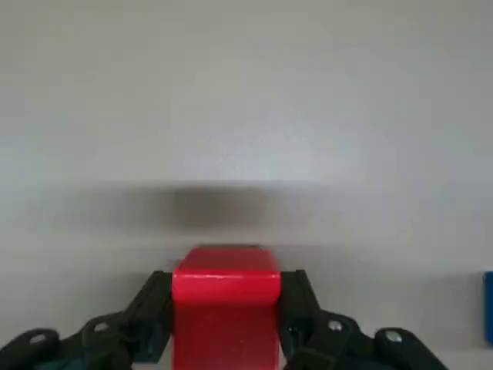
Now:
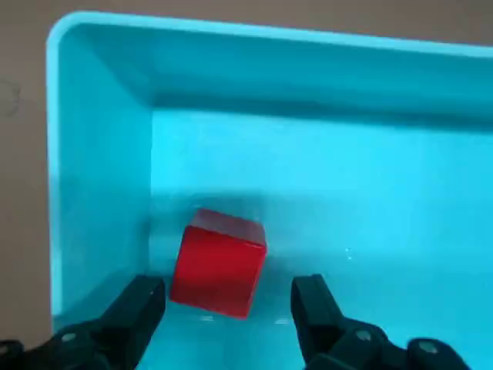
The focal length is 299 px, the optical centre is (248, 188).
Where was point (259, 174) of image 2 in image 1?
out of view
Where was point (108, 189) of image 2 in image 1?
out of view
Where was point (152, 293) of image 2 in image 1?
on the gripper
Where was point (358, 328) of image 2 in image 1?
on the gripper
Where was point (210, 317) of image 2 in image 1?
out of view
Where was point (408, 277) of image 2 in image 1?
out of view
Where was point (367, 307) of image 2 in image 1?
out of view
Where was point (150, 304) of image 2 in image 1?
on the gripper
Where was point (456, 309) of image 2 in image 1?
out of view
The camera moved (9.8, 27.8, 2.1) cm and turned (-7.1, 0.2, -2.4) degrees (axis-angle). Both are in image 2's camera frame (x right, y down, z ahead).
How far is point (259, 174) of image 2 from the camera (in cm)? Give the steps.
Same point in image 1: out of view, so can't triangulate
Depth ≈ 21.6 cm
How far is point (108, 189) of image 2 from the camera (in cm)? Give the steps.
Same point in image 1: out of view, so can't triangulate
Depth ≈ 15.7 cm
